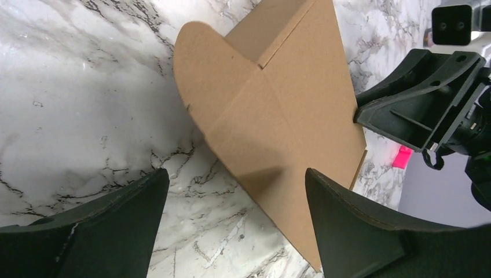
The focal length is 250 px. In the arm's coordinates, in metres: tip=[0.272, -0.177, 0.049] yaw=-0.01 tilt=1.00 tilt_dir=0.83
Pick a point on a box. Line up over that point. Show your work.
Box: at (263, 80)
Going straight down, the gripper lands at: (235, 173)
Gap right in the image ≈ 0.007 m
Gap up in the image ≈ 0.054 m
Image right, in the arm's axes = (cos(yaw), sin(yaw)) = (cos(-0.01), sin(-0.01)) = (1.000, -0.010)
Image up, in the arm's axes = (-sin(yaw), cos(yaw)) = (0.010, 1.000)
Move = gap right · image right + gap up · image up = 0.007 · (1.000, -0.010) + 0.054 · (0.010, 1.000) = (0.008, 0.054) m
Goal = tip + move = (0.272, -0.177) + (0.008, 0.054) = (0.280, -0.123) m
Distance to move = √(0.008² + 0.054²) = 0.055 m
Lined up before moving (within 0.02 m)? 0.055 ≥ 0.02, so no
